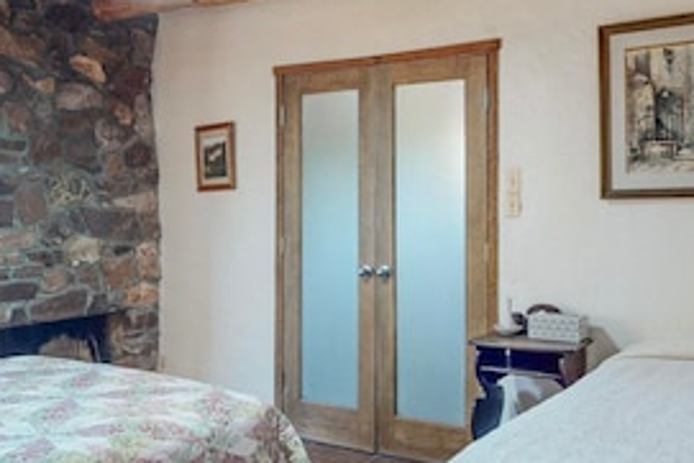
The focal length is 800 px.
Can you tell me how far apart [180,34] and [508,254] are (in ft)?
8.03

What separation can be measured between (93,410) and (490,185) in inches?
90.3

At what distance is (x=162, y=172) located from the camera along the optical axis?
5.01m

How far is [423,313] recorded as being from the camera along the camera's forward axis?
424 centimetres

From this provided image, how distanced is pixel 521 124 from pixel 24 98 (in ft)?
8.56

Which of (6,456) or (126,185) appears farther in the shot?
(126,185)

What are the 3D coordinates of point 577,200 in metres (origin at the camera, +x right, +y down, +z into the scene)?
(1.03, -0.15, 3.85)

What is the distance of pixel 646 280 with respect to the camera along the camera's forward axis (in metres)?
3.72

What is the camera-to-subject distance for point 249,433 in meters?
2.61

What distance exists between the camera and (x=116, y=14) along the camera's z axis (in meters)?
4.60

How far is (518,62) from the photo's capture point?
3954 millimetres

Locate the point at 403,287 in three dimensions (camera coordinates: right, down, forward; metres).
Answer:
(0.27, 0.29, 4.28)

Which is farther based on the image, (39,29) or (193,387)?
(39,29)

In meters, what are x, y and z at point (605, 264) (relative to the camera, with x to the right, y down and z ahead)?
(1.14, 0.15, 3.80)

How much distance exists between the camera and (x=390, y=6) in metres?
4.24

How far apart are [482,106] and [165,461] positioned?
2.49 m

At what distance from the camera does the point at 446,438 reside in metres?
4.19

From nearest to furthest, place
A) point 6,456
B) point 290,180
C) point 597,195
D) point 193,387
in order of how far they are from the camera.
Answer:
point 6,456
point 193,387
point 597,195
point 290,180

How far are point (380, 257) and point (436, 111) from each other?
32.2 inches

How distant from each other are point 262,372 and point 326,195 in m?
1.12

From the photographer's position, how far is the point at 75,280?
4.47m

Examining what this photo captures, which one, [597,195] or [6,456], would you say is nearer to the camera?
[6,456]

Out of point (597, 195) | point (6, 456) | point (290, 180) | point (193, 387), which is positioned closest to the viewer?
point (6, 456)
